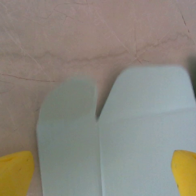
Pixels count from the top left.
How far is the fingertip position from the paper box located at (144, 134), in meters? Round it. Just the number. 0.06
